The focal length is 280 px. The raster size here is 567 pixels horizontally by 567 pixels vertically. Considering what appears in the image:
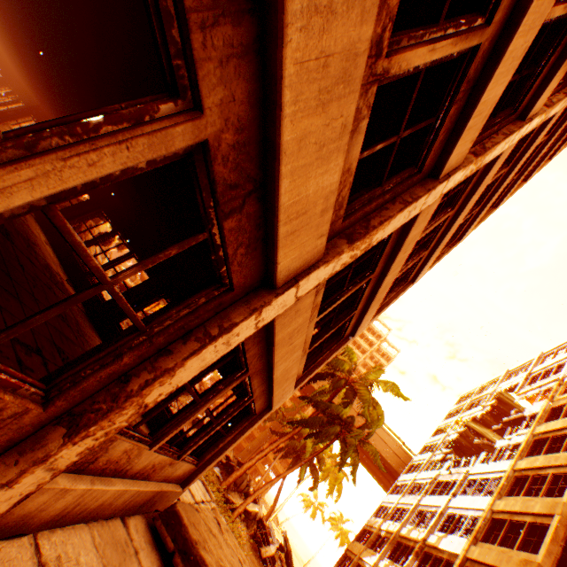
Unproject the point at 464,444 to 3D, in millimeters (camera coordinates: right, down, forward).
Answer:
(19521, 17326, 30547)

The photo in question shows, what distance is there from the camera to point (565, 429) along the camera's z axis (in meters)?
16.8

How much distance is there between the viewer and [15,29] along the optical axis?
868 centimetres

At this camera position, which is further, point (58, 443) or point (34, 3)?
point (34, 3)

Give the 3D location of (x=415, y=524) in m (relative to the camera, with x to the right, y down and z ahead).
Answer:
(10.49, 19.05, 22.45)

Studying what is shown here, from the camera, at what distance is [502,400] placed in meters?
31.1

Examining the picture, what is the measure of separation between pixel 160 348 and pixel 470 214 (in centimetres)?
1044

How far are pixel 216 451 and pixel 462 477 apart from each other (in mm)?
24189

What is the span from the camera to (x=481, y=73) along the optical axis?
3.08 meters

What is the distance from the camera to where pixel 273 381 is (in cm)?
514

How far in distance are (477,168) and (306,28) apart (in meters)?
4.87

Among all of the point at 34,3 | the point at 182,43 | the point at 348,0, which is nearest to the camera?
the point at 182,43

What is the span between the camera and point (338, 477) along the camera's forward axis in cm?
4078

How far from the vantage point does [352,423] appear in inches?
630

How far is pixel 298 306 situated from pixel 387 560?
28.8 meters

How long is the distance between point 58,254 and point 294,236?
1037 centimetres

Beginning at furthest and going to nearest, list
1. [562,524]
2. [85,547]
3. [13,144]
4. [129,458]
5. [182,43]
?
1. [562,524]
2. [129,458]
3. [85,547]
4. [182,43]
5. [13,144]

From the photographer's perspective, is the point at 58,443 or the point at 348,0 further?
the point at 58,443

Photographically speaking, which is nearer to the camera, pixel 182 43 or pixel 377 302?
pixel 182 43

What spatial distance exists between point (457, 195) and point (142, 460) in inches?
302

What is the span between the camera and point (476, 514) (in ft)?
57.1

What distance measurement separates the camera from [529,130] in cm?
577

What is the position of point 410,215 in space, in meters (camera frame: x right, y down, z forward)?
(1.80, -0.96, 4.02)
